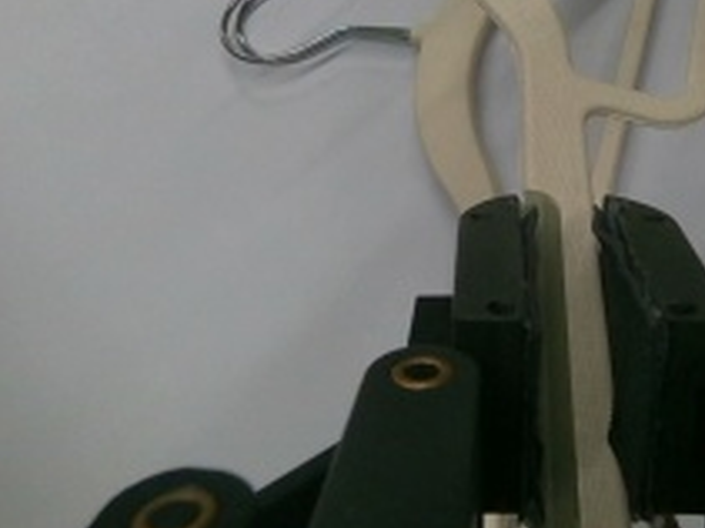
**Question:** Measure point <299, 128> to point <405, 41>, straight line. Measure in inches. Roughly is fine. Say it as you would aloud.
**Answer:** two inches

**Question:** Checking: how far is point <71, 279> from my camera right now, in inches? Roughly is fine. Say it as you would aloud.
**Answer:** ten inches

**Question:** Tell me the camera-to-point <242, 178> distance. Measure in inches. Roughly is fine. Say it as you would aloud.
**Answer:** nine inches

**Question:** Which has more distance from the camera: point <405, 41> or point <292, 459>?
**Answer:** point <405, 41>

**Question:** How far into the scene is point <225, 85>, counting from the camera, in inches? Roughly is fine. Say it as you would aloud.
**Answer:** ten inches

